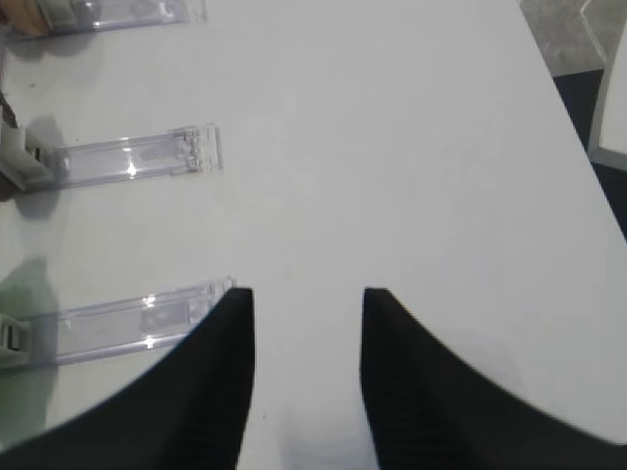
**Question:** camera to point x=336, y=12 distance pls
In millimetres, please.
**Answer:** Close to 436 millimetres.

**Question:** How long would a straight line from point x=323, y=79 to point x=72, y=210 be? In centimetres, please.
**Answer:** Around 21.5 centimetres.

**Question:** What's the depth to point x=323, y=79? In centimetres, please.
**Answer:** Depth: 40.8 centimetres.

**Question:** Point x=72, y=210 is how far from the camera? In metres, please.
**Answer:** 0.357 metres from the camera.

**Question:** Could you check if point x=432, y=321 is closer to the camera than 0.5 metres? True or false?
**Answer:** True

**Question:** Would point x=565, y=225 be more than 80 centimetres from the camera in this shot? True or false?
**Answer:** False

